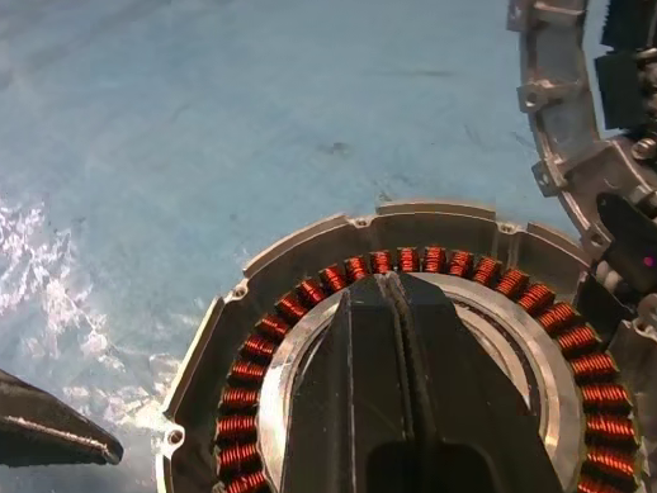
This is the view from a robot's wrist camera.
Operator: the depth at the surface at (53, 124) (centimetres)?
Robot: About 25.4 cm.
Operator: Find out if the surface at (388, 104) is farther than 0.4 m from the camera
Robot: No.
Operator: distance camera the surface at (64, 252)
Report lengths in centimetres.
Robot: About 18.4 cm.
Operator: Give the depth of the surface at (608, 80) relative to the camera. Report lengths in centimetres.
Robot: About 8.7 cm.
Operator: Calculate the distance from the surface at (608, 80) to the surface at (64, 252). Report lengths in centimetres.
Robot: About 17.9 cm.
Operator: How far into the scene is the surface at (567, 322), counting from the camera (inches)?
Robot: About 4.2 in.
